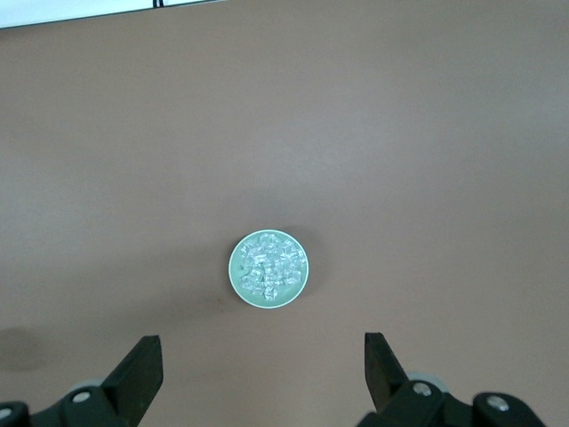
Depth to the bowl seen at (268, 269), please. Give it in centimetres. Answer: 59.7 cm.
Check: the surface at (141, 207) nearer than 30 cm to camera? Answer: No.
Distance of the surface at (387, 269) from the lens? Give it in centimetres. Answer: 64.1 cm.
